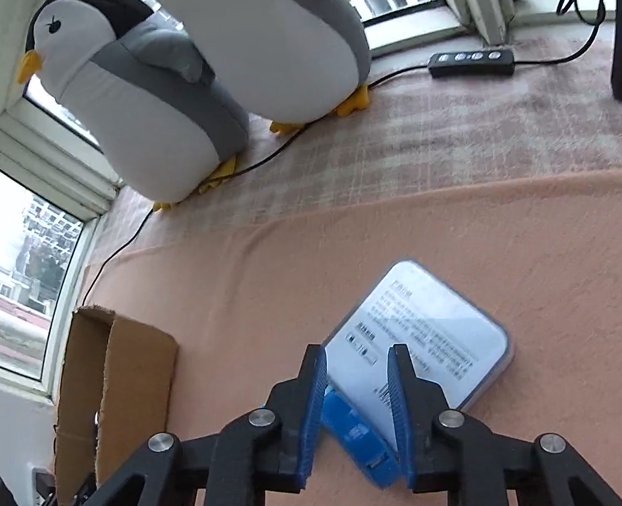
(1) The flat white card case at (424, 341) and the black remote at (470, 61): distance? Tell me briefly.
Solution: Roughly 0.209 m.
(2) Point (281, 451) and point (256, 50): distance? Tell me briefly.
Solution: Roughly 0.243 m.
(3) Point (228, 48) and point (305, 167): distance? Tell me briefly.
Solution: Roughly 0.117 m.
(4) Point (506, 86) and point (233, 290): distance? Tell me briefly.
Solution: Roughly 0.253 m.
(5) Verify: point (281, 451) has smaller depth from the camera than the flat white card case at (424, 341).
Solution: yes
(6) Need to know the nearer one: point (526, 314) or point (228, 48). Answer in a sentence.
Solution: Point (526, 314) is closer.
(7) Who's farther from the camera here, point (305, 167) or point (256, 50)? Tell me briefly.
Solution: point (305, 167)
(8) Tell me: point (506, 86) or point (233, 290), which is nearer the camera? Answer in a sentence.
Solution: Point (506, 86) is closer to the camera.
